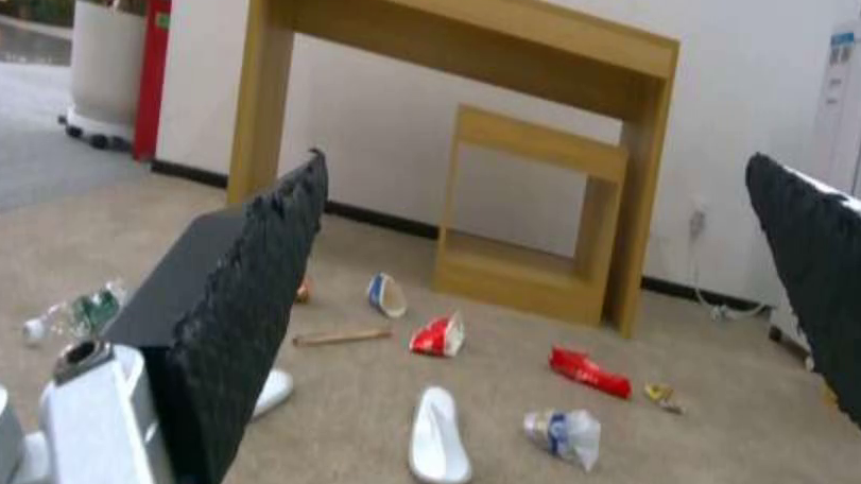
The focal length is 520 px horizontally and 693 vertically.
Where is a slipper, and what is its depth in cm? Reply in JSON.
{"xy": [437, 437], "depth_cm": 92.7}
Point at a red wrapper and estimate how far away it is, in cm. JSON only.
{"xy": [587, 374], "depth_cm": 132.7}
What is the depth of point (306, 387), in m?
1.029
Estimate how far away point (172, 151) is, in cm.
211.6
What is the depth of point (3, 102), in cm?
262.5
